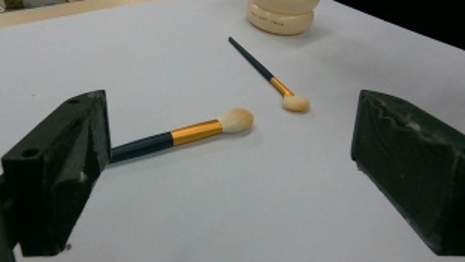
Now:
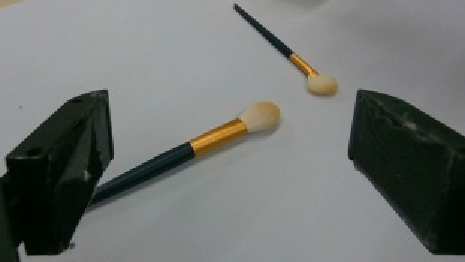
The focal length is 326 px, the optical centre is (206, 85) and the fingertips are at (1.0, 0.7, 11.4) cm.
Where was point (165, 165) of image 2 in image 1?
[146, 147]
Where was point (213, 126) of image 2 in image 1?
[192, 123]
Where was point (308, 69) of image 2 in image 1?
[285, 91]
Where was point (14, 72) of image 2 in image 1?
[31, 69]
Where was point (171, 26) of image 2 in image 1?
[171, 48]
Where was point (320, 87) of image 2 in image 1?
[294, 105]
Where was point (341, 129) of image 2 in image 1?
[310, 139]
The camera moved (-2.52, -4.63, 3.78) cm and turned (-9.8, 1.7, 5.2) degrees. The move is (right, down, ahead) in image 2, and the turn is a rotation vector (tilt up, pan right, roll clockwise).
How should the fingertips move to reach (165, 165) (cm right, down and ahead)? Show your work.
Match in image 1: (146, 147)
Lens distortion: small
Without the rotation = (146, 147) rotated by (9.8, -1.7, -5.2) degrees = (140, 96)
Disparity in y = 96 - 165 = -69 px
Pixels from centre = 96 - 85 = 11 px
Depth = (focal length · move down - pixels from centre · move ahead) / disparity = (326 · (-4.63) - 11 · 3.78) / (-69) = (-1509.38 - 41.58) / (-69) = -1550.96 / (-69) = 22.5 cm
Right of the camera = (x - centre x) · depth / focal length = (165 - 206) · 22.5 / 326 = -2.8 cm
Down from the camera = (y - centre y) · depth / focal length = (165 - 85) · 22.5 / 326 = 5.5 cm
Offset = (right, down, depth) - fingertips = (-2.8, 5.5, 22.5) - (1.0, 0.7, 11.4) = (-3.8, 4.8, 11.1) cm
Is that point where the fingertips would close? no
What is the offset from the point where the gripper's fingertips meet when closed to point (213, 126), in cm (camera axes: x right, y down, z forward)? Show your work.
Match in image 1: (192, 123)
Lens distortion: small
Without the rotation = (192, 123) rotated by (9.8, -1.7, -5.2) degrees = (183, 69)
Disparity in y = 69 - 126 = -57 px
Pixels from centre = 69 - 85 = -16 px
Depth = (focal length · move down - pixels from centre · move ahead) / disparity = (326 · (-4.63) - (-16) · 3.78) / (-57) = (-1509.38 - (-60.48)) / (-57) = -1448.9 / (-57) = 25.4 cm
Right of the camera = (x - centre x) · depth / focal length = (213 - 206) · 25.4 / 326 = 0.5 cm
Down from the camera = (y - centre y) · depth / focal length = (126 - 85) · 25.4 / 326 = 3.2 cm
Offset = (right, down, depth) - fingertips = (0.5, 3.2, 25.4) - (1.0, 0.7, 11.4) = (-0.5, 2.5, 14.0) cm
Is that point where the fingertips would close? no
